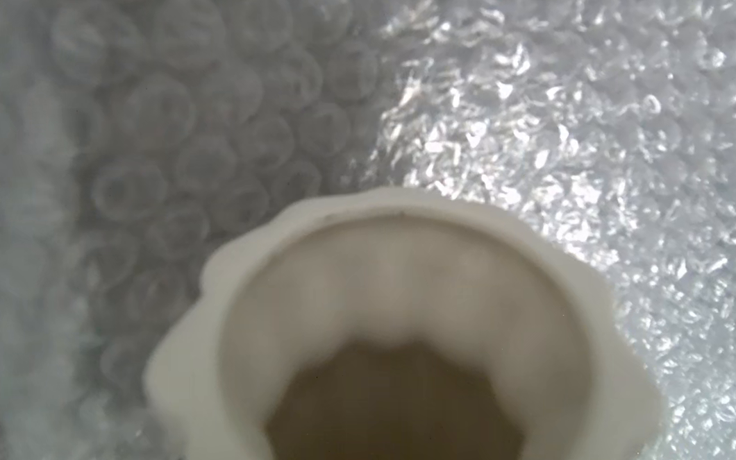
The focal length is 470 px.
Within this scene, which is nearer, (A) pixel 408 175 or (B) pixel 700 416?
(A) pixel 408 175

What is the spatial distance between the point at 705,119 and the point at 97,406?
14.1cm

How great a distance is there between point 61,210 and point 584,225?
0.10 meters

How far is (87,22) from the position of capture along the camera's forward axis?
62 mm

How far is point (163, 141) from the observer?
7.3 centimetres

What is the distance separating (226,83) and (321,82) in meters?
0.01

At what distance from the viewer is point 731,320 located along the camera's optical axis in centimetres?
14.5

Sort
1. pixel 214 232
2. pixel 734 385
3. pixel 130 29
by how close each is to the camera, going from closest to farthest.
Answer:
1. pixel 130 29
2. pixel 214 232
3. pixel 734 385

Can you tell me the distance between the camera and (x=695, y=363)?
0.494ft

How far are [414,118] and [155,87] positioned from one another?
0.04 metres

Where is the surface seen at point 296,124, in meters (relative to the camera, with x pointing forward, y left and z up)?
(0.077, 0.012, 0.017)

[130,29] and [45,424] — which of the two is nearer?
[130,29]

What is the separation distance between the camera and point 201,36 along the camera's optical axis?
0.07m

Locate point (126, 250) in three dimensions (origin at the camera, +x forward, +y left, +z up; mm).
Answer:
(81, 42, -3)

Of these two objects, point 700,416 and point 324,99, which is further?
point 700,416

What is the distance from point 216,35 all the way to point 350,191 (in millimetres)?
34

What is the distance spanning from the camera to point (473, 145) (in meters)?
0.09

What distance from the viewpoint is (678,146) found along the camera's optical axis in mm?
103

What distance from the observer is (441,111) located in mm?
83

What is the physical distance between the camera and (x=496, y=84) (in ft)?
0.27

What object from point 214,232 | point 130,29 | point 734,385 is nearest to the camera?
point 130,29

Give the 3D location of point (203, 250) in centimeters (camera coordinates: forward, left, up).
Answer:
(8.5, 3.0, -0.3)
